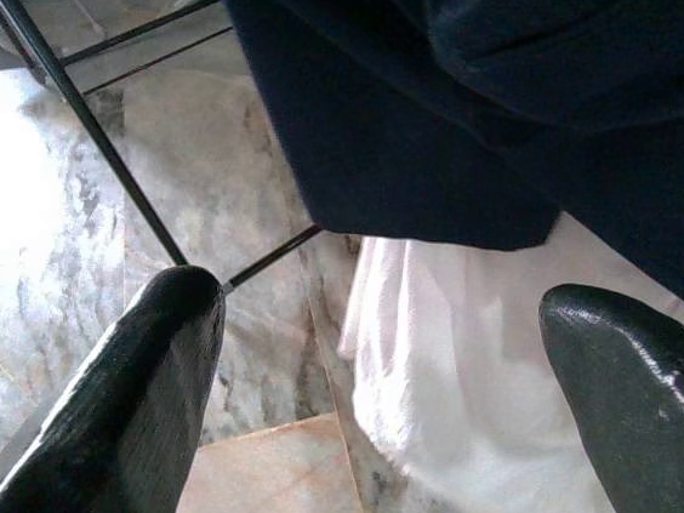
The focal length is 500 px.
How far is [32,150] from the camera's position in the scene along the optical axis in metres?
1.032

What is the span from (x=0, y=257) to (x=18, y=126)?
342mm

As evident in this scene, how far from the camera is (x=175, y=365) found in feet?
0.238

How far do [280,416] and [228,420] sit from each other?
77 millimetres

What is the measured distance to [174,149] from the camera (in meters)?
1.022

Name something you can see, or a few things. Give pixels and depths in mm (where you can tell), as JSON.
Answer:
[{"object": "marble floor", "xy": [204, 172], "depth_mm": 985}, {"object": "dark navy cloth", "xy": [469, 109]}]

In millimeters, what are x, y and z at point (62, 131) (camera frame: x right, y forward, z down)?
(-592, 1061, -264)

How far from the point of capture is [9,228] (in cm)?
92.6

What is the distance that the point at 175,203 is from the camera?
3.106 feet

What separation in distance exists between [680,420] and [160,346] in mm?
69

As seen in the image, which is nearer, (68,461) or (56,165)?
(68,461)

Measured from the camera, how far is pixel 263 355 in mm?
782

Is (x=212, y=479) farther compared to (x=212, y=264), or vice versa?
(x=212, y=264)

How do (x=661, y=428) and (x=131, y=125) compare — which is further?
(x=131, y=125)

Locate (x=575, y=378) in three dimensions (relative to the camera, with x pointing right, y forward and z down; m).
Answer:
(0.043, 0.088, 0.022)

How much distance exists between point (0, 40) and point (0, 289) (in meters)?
0.594

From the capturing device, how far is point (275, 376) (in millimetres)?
763

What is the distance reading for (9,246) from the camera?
2.967 feet
